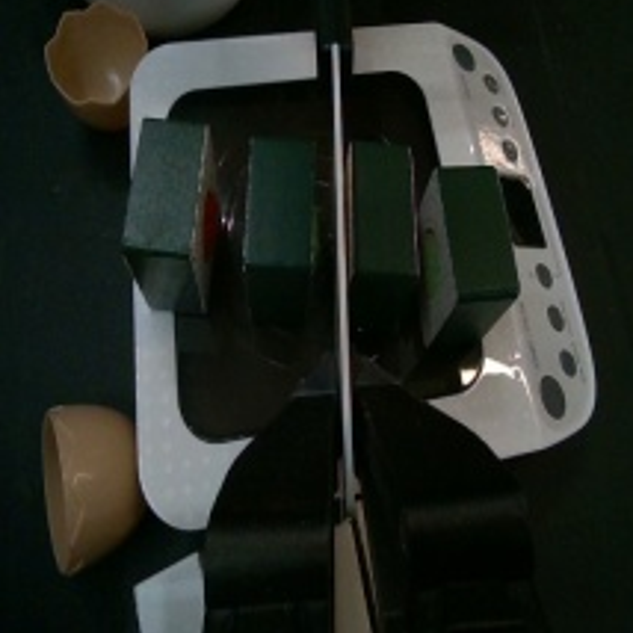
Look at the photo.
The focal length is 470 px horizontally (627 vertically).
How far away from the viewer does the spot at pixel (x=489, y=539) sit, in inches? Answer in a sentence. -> Relative to the camera, the spot at pixel (x=489, y=539) sits at a depth of 2.8 inches.
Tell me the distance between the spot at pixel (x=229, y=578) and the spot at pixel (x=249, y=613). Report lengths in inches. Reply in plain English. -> Straight-line distance, the spot at pixel (x=229, y=578) to the spot at pixel (x=249, y=613): 0.2 inches.
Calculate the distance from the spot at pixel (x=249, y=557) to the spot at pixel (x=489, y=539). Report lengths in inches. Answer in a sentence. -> The real-world distance between the spot at pixel (x=249, y=557) and the spot at pixel (x=489, y=539) is approximately 1.5 inches.
